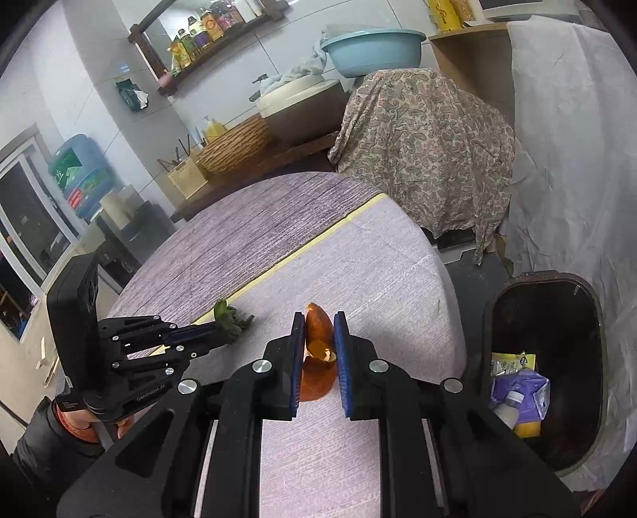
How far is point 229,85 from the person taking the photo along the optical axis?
89.8 cm

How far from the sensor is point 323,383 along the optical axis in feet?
0.429

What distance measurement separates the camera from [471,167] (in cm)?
59.8

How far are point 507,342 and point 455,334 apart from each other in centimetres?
37.0

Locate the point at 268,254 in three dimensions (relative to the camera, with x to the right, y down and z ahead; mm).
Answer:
(-67, -3, 316)

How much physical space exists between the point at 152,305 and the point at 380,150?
0.672m

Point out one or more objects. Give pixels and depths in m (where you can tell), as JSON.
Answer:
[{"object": "black trash bin", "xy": [546, 319]}, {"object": "orange peel", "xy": [317, 351], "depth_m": 0.120}]

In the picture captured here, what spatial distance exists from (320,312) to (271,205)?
0.328 meters

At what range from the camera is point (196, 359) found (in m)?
0.238

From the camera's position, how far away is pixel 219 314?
20.5cm

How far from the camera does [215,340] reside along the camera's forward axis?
0.201 meters

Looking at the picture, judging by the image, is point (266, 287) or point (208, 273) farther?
point (208, 273)

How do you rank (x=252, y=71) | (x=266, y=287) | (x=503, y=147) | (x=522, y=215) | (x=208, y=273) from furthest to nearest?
1. (x=252, y=71)
2. (x=503, y=147)
3. (x=522, y=215)
4. (x=208, y=273)
5. (x=266, y=287)

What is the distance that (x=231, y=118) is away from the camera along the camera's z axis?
101.8 cm

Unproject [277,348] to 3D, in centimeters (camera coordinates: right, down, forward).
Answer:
(-1.7, 3.7, 9.5)

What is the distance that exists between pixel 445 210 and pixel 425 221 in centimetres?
7.9

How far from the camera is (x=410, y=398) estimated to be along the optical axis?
0.206 feet

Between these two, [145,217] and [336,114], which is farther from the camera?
[145,217]
